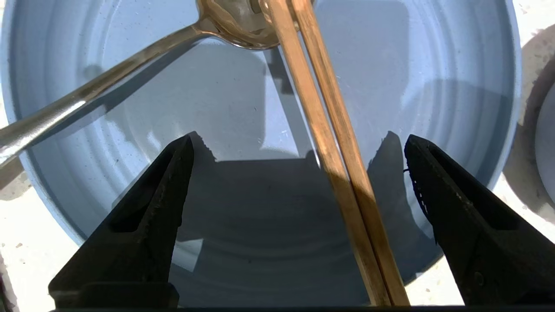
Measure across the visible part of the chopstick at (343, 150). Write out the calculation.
True size ≈ 1.6 cm
Edges: (320, 159), (357, 145)
Apparent size = sqrt((357 - 320)^2 + (159 - 145)^2) = 40 px
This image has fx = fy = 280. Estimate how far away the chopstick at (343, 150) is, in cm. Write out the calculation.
Distance = focal length * true size / apparent size = 280 * 1.6 / 40 = 11.2 cm
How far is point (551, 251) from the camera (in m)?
0.068
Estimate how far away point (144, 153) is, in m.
0.128
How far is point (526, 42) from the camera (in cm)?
13.8
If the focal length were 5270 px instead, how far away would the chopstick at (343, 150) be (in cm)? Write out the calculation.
Distance = focal length * true size / apparent size = 5270 * 1.6 / 40 = 210.8 cm
